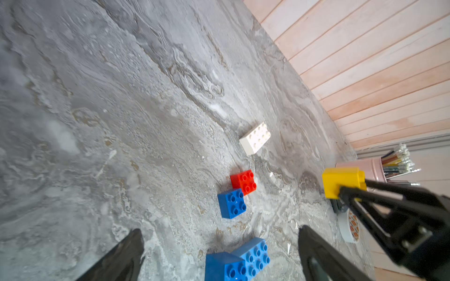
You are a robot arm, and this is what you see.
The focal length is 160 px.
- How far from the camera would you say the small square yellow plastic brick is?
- Approx. 19.6 cm.
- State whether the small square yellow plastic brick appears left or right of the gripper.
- Right.
